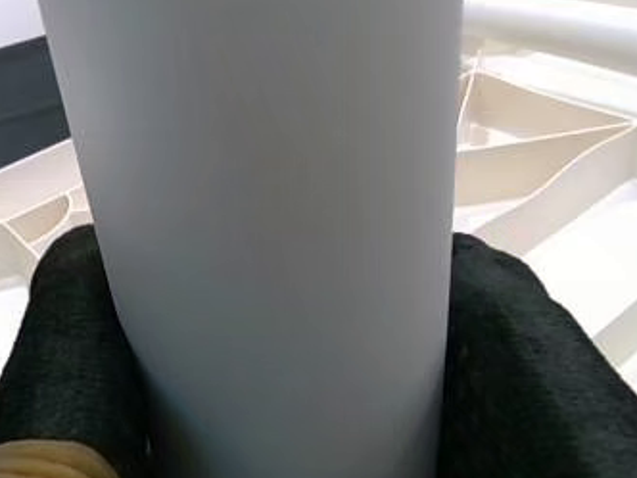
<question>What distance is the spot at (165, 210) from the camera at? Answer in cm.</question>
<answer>5.9 cm</answer>
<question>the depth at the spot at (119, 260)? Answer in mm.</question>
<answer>65 mm</answer>
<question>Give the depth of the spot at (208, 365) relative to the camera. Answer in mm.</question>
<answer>64 mm</answer>
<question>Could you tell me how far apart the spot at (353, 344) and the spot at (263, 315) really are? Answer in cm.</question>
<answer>0.8 cm</answer>
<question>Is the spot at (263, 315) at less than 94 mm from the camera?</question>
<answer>yep</answer>
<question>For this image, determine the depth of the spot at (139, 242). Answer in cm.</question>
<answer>6.2 cm</answer>
